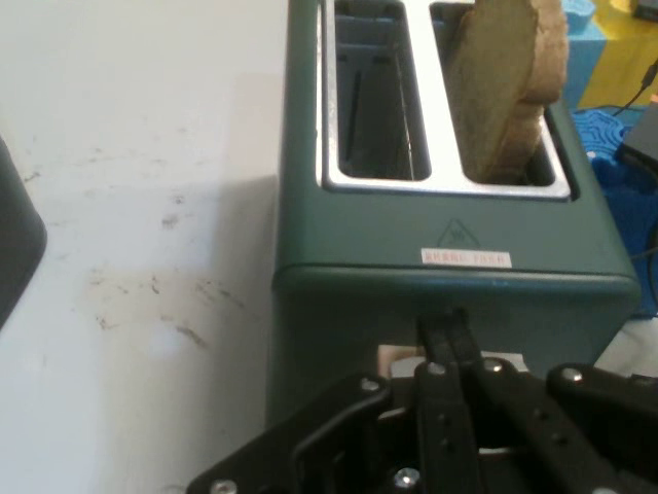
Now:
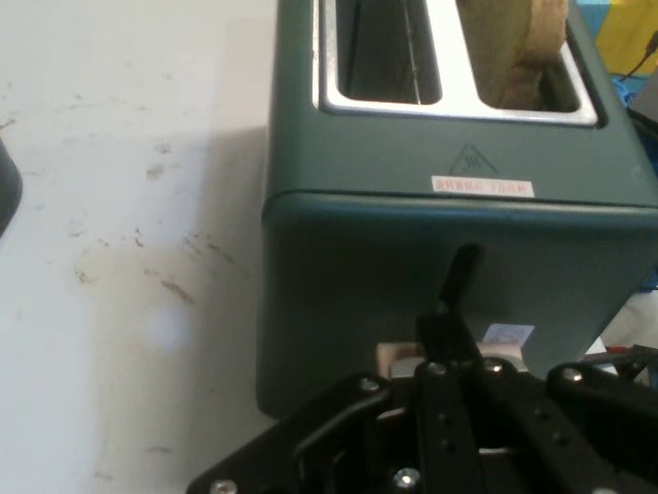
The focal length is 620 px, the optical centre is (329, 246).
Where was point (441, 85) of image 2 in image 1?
[430, 162]
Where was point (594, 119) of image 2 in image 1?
[568, 193]
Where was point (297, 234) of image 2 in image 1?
[303, 301]
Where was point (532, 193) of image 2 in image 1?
[509, 264]
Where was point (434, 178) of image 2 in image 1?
[423, 251]
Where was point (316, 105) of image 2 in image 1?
[319, 183]
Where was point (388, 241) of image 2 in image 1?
[383, 306]
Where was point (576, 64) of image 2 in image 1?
[553, 141]
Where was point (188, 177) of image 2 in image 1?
[201, 226]
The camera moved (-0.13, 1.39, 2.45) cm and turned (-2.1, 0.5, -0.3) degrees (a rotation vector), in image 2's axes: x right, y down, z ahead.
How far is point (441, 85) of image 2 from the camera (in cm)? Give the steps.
In image 1: (430, 162)
Lens distortion: small
Without the rotation = (430, 162) rotated by (2.1, -0.5, 0.3) degrees = (426, 139)
Disparity in y = 139 - 85 = 54 px
Pixels from centre = 139 - 246 = -107 px
Depth = (focal length × move down - pixels from centre × move ahead) / disparity = (620 × 1.39 - (-107) × 2.45) / 54 = (861.8 - (-262.15)) / 54 = 1123.95 / 54 = 20.8 cm
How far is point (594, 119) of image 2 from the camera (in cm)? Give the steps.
In image 1: (568, 193)
Lens distortion: small
Without the rotation = (568, 193) rotated by (2.1, -0.5, 0.3) degrees = (563, 171)
Disparity in y = 171 - 119 = 52 px
Pixels from centre = 171 - 246 = -75 px
Depth = (focal length × move down - pixels from centre × move ahead) / disparity = (620 × 1.39 - (-75) × 2.45) / 52 = (861.8 - (-183.75)) / 52 = 1045.55 / 52 = 20.1 cm
